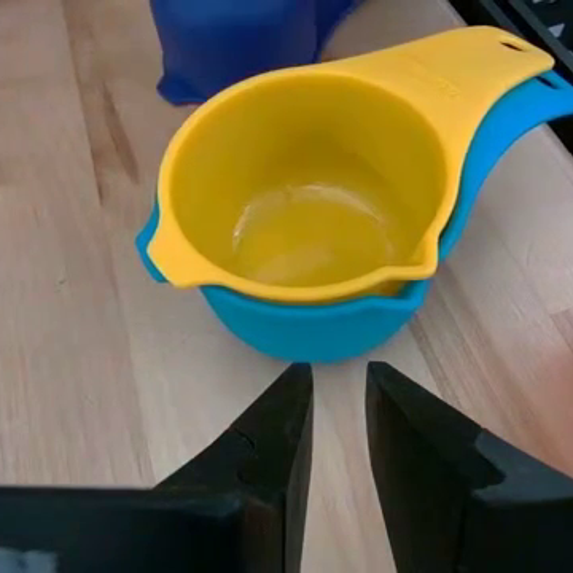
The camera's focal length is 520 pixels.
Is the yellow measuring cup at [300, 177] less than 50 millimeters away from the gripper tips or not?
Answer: no
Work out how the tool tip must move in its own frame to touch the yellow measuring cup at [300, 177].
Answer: left: 0.6 centimeters, up: 3.1 centimeters and forward: 9.1 centimeters
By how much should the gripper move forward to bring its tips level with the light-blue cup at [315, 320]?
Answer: 2.1 centimeters
